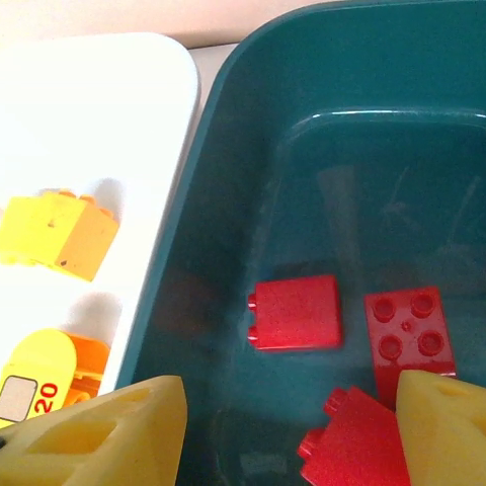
farther from camera (the white bin vs the yellow lego)	white bin
the yellow lego physical width (centimeters)	4.3
